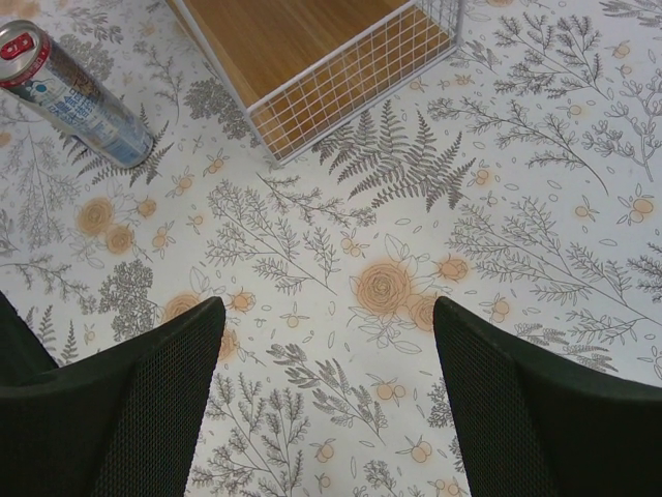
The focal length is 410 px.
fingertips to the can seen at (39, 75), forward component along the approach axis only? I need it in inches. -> ~7.8 in.
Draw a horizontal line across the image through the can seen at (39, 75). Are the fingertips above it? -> No.
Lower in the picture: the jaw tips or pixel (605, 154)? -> The jaw tips.
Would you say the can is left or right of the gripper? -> Left.
